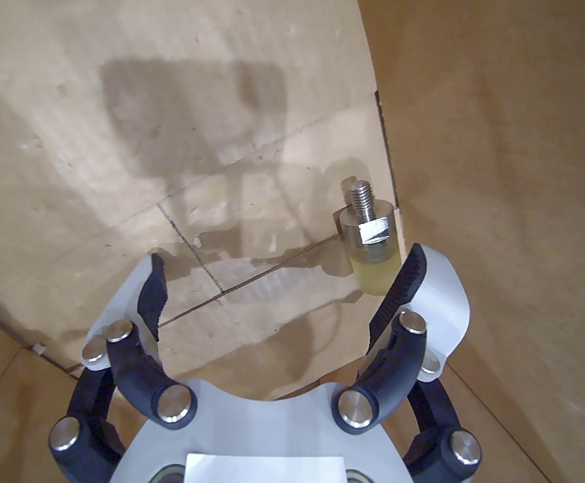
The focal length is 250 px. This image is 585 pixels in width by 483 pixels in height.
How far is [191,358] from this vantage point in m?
0.15

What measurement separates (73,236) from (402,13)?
6.16 inches

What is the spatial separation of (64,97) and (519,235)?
165 mm

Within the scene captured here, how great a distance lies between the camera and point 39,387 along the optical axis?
0.368ft

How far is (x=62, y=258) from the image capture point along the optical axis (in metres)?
0.10

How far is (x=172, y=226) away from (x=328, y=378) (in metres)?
0.17

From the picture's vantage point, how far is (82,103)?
80 millimetres

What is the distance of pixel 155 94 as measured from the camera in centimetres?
8.7

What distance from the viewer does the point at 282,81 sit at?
9.9cm

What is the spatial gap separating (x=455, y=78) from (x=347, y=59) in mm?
47

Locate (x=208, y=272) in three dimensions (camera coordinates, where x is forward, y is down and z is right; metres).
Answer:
(0.128, 0.018, -0.047)

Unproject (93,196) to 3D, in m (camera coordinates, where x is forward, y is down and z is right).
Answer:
(0.095, -0.019, -0.085)

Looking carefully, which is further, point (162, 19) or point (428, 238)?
point (428, 238)

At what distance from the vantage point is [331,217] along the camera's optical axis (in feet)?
0.45

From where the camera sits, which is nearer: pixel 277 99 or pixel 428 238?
pixel 277 99

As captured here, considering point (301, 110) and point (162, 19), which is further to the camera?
point (301, 110)

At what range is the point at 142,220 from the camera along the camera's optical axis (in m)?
0.11
